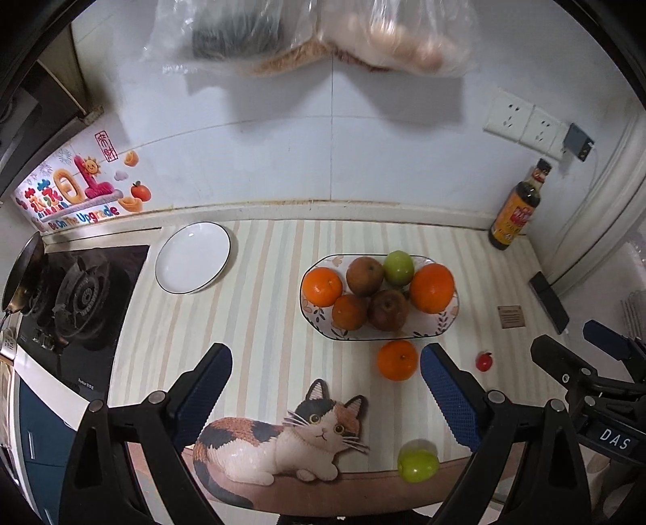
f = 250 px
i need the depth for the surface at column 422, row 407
32.5 centimetres
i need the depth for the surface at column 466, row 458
26.9 centimetres
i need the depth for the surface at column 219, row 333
39.0 centimetres
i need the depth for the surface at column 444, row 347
37.6 centimetres
